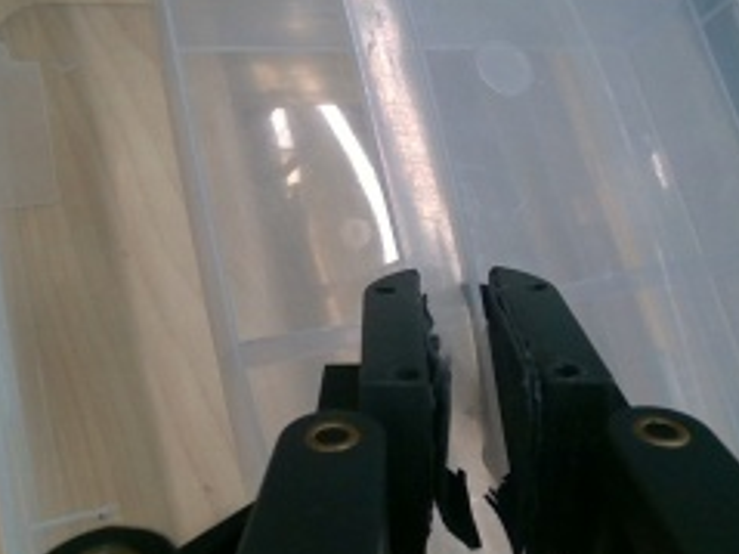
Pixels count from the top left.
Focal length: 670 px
Depth comparison of the surface at (691, 478) and the surface at (109, 174): the farther is the surface at (109, 174).
Looking through the camera, the surface at (103, 82) is about 29.3 cm away.
Weighing the surface at (47, 78) against the surface at (539, 406) for camera distance, the nearer is the surface at (539, 406).
The surface at (35, 32) appears at a camera distance of 29.0 cm.
